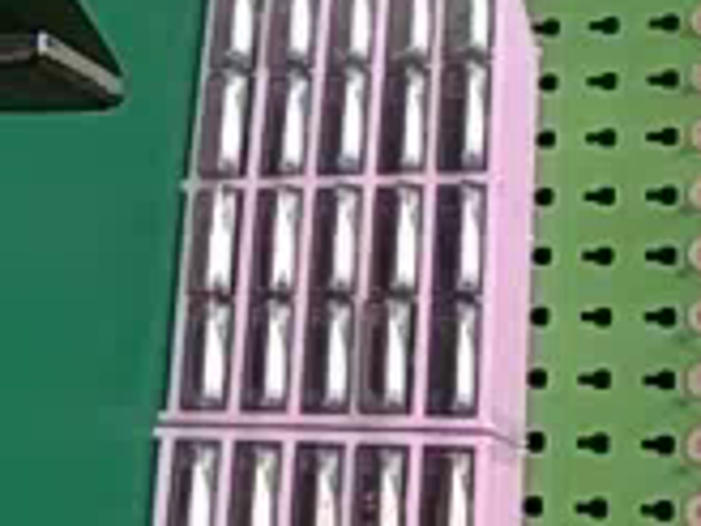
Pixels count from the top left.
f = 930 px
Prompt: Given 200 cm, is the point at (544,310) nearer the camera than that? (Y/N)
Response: Y

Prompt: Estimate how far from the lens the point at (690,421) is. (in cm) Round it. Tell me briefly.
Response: About 66 cm from the camera.

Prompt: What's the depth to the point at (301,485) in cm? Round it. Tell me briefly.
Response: The camera is 59 cm from the point at (301,485).

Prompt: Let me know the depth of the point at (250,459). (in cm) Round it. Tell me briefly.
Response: It's 60 cm away.

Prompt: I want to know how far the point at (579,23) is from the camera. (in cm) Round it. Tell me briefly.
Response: The depth is 77 cm.

